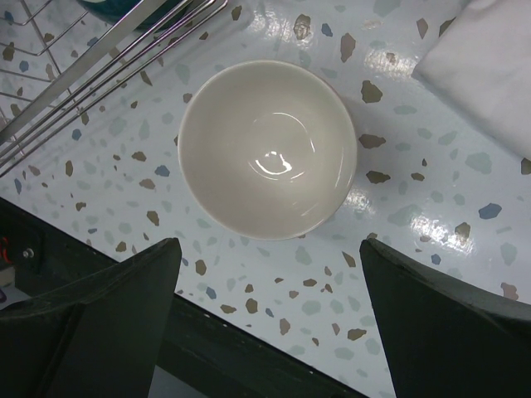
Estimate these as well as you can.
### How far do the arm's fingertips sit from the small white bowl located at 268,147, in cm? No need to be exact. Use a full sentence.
The gap between the jaw tips and the small white bowl located at 268,147 is about 13 cm.

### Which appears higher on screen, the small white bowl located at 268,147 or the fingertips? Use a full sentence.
The small white bowl located at 268,147 is higher in the camera image.

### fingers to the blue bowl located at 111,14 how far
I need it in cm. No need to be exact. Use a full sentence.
The gap from the gripper tips to the blue bowl located at 111,14 is around 23 cm.

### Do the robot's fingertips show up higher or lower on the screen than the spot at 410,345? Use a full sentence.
The robot's fingertips are higher in the picture.

